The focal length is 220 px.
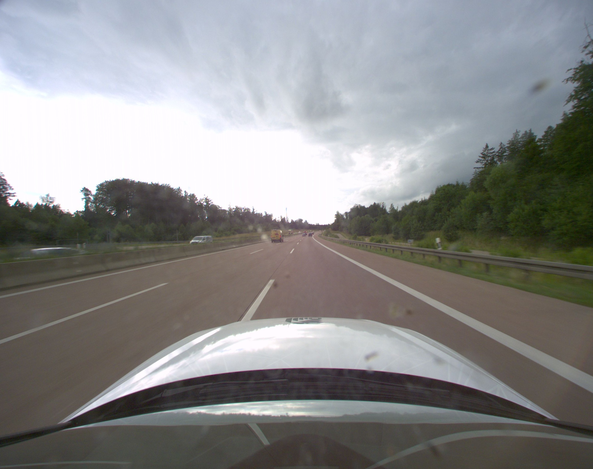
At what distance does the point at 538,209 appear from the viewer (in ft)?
96.5

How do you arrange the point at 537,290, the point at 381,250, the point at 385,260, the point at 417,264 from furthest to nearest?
1. the point at 381,250
2. the point at 385,260
3. the point at 417,264
4. the point at 537,290

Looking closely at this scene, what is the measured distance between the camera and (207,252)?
21.2m

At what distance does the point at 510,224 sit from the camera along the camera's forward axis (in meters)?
31.3

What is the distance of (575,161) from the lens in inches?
1125

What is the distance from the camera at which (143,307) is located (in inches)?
188

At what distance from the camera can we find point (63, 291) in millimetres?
6588

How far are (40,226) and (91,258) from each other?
59.5m

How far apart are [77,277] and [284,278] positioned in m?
8.51

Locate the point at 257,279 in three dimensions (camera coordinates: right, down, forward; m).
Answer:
(-1.52, 1.59, 7.78)

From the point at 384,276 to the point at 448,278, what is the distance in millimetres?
2019

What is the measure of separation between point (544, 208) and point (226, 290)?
41.2 metres

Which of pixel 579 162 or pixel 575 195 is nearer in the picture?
pixel 575 195

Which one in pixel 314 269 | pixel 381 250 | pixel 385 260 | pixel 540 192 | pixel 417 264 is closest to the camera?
pixel 314 269

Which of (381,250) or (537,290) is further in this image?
(381,250)

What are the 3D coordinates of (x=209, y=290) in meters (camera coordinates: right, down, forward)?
(-2.58, 1.60, 6.28)

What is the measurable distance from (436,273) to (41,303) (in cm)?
1168

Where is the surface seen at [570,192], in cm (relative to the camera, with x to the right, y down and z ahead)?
(3368, -507, 2769)

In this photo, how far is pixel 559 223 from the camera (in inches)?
1031

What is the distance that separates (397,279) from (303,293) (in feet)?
11.5

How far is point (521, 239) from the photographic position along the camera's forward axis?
32897mm

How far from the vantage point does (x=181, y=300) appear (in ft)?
17.5

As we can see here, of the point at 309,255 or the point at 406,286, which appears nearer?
the point at 406,286
